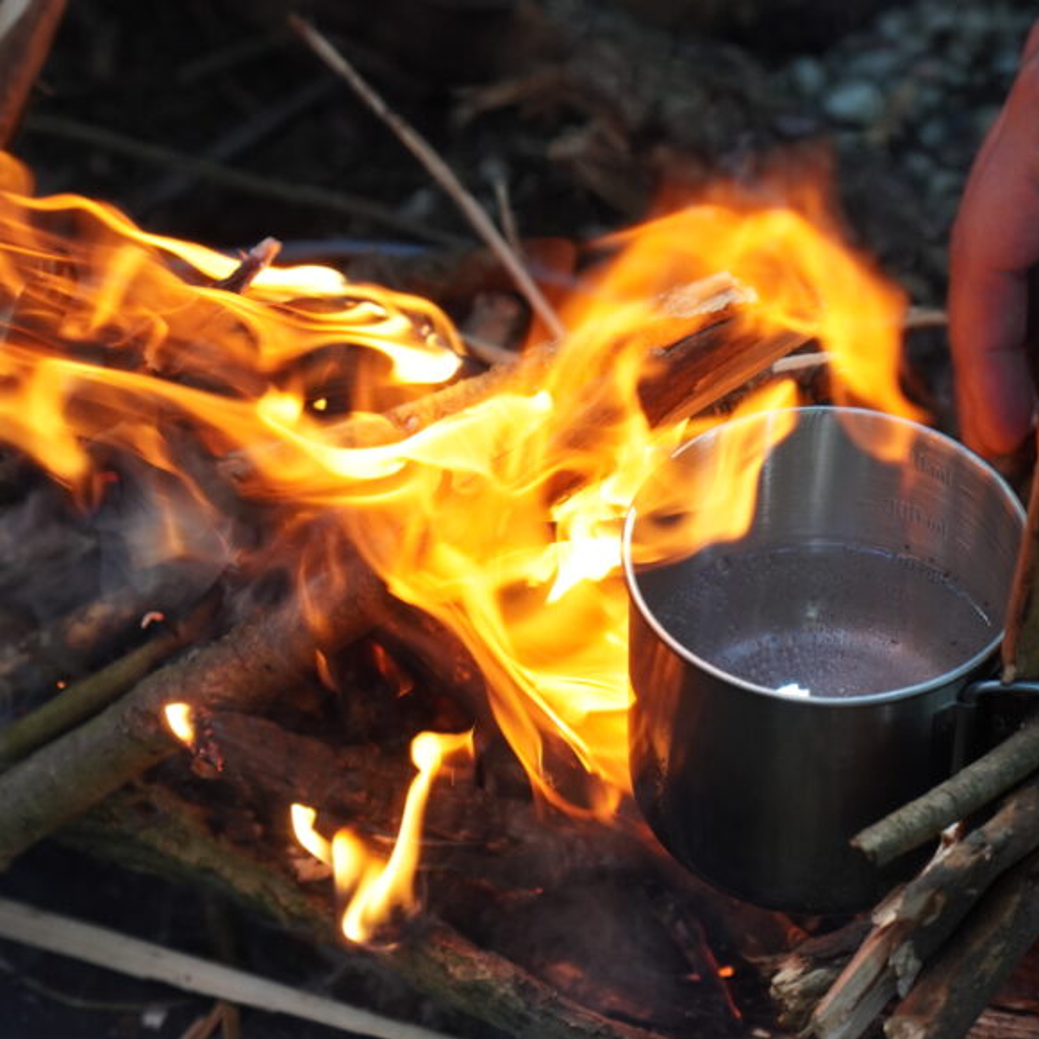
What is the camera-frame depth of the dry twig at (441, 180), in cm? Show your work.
Opposite edges: (295, 12), (564, 330)
Actual span across the view: about 10.0 cm
Span in pixels = sqrt((564 - 295)^2 + (330 - 12)^2) = 417 px
Focal length: about 5320 px
Depth = focal length * actual span / span in pixels = 5320 * 10.0 / 417 = 127.6 cm
